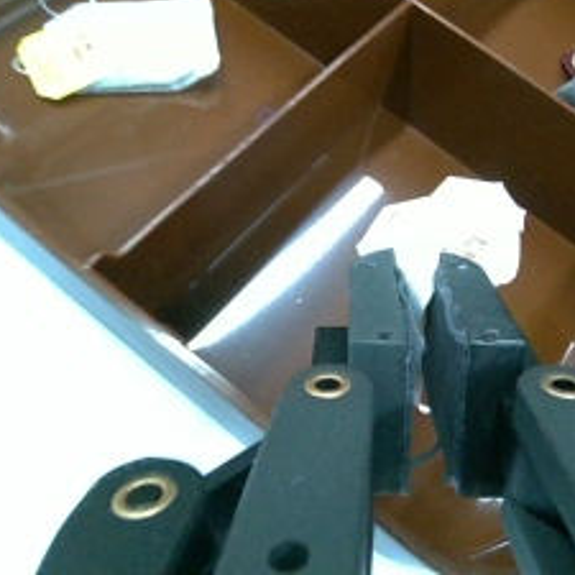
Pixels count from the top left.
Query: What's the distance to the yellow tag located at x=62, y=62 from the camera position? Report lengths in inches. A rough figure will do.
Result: approx. 7 in
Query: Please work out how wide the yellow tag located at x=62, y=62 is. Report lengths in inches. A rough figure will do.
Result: approx. 1 in
